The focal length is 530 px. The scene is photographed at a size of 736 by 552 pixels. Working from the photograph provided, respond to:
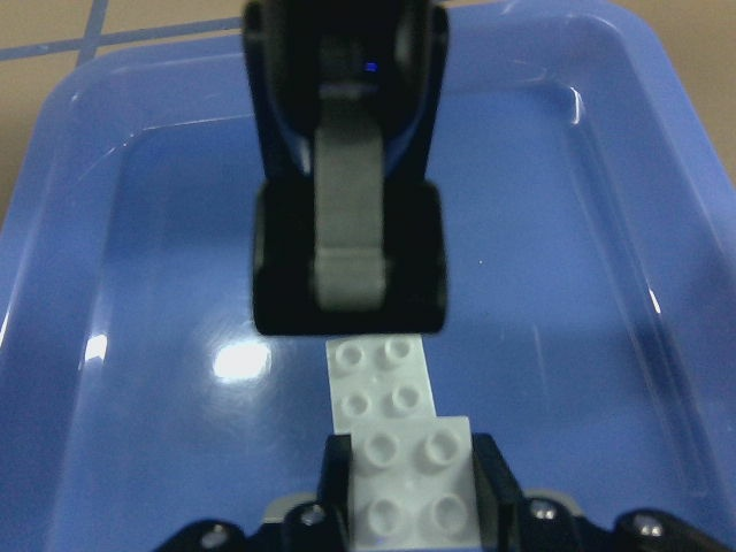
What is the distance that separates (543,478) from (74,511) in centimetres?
15.7

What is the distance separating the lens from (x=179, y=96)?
24.7cm

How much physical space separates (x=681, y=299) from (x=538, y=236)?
0.06 metres

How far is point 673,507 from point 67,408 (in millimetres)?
209

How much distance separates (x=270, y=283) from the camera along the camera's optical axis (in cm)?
8.6

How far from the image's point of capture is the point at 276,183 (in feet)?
0.31

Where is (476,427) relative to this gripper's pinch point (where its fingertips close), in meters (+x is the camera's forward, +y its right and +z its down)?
(0.021, 0.024, -0.007)

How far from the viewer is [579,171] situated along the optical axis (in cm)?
22.6

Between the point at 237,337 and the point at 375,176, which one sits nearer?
the point at 375,176

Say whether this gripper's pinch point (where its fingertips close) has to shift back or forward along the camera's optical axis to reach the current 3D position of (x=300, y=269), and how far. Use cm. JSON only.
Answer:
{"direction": "back", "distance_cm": 7.4}

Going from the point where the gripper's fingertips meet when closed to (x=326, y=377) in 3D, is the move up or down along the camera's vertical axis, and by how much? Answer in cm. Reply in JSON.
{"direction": "up", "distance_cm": 2.1}

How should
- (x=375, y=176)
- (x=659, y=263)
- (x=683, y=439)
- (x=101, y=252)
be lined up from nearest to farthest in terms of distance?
(x=375, y=176) → (x=683, y=439) → (x=659, y=263) → (x=101, y=252)

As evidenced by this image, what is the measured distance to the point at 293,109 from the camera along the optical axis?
0.08 meters

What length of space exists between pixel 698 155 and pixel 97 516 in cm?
24.2

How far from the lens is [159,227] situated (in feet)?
0.76

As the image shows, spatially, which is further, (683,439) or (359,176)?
(683,439)

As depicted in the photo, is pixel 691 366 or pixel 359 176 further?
pixel 691 366

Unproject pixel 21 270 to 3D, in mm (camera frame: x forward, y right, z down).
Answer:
(196, -128, -3)

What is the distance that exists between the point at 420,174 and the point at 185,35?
24.8 cm

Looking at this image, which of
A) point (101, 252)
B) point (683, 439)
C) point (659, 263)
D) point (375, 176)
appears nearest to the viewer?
point (375, 176)

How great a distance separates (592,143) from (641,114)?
26 millimetres

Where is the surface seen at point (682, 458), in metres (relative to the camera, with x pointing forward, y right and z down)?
(0.171, 0.101, 0.058)

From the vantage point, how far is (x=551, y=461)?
0.17 metres

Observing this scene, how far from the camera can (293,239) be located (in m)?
0.09

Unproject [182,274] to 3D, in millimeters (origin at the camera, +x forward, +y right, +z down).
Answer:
(220, -77, -1)

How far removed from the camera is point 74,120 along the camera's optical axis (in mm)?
233

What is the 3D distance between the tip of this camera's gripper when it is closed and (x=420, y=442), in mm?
23
